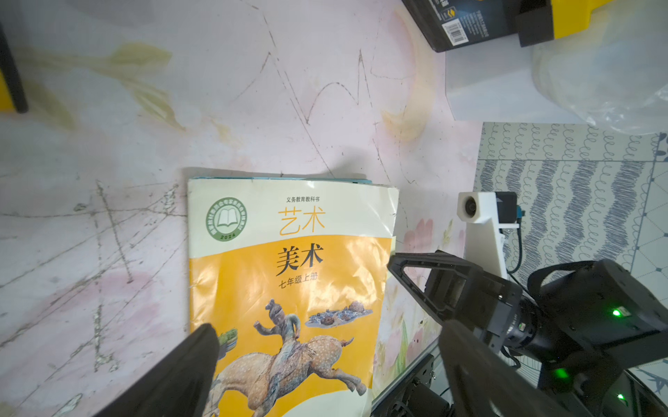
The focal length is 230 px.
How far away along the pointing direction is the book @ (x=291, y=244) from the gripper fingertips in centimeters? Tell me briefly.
Still 9.9 cm.

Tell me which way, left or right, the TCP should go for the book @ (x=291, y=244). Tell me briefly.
Should be left.

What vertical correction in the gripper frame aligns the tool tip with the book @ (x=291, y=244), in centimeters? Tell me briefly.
Go 2.9 cm down.

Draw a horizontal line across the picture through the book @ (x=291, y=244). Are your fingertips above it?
No.

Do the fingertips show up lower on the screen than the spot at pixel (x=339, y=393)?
No.

